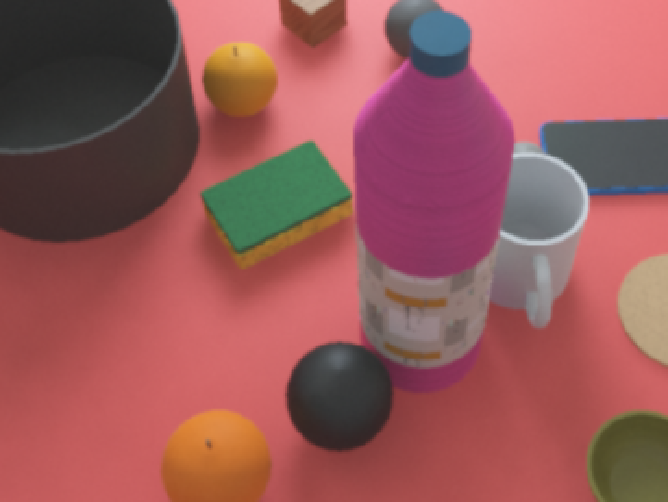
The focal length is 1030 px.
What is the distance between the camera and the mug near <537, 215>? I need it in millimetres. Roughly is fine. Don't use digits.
seven hundred eighty-one millimetres

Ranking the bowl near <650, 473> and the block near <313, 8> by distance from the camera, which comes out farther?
the block

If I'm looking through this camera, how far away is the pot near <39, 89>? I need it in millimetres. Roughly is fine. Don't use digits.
eight hundred eighty-six millimetres

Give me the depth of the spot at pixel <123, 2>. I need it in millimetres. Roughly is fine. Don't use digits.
eight hundred forty-three millimetres

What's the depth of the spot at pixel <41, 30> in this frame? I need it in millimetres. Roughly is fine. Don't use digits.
eight hundred seventy-one millimetres

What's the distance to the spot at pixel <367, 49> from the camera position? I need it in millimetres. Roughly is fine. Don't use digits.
nine hundred five millimetres

